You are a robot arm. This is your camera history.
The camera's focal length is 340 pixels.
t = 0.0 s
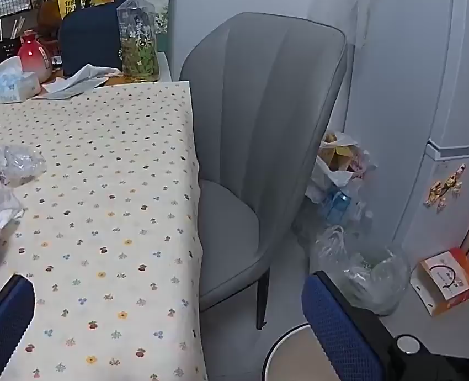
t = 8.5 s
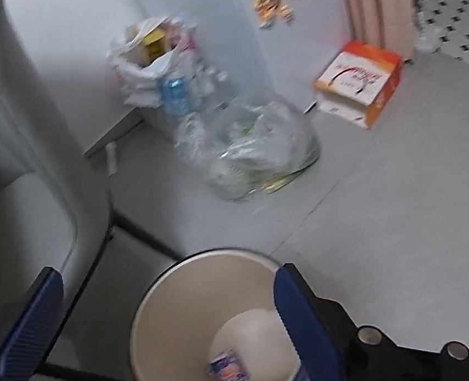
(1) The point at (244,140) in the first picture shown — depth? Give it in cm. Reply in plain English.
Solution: The depth at the point at (244,140) in the first picture shown is 85.1 cm.
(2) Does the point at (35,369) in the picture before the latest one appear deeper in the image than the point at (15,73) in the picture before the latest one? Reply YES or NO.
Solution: NO
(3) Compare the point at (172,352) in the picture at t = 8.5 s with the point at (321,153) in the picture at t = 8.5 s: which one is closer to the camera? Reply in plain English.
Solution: Measured from the camera, the closer of the point at (172,352) in the picture at t = 8.5 s and the point at (321,153) in the picture at t = 8.5 s is the point at (172,352) in the picture at t = 8.5 s.
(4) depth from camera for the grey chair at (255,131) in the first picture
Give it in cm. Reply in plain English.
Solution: The depth of the grey chair at (255,131) in the first picture is 82.0 cm.
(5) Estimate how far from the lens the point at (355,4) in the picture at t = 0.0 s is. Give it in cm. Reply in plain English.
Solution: Relative to the camera, the point at (355,4) in the picture at t = 0.0 s sits at a depth of 108.8 cm.
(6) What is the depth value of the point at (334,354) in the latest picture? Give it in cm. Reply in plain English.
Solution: Seen from the camera, the point at (334,354) in the latest picture lies at a depth of 7.5 cm.
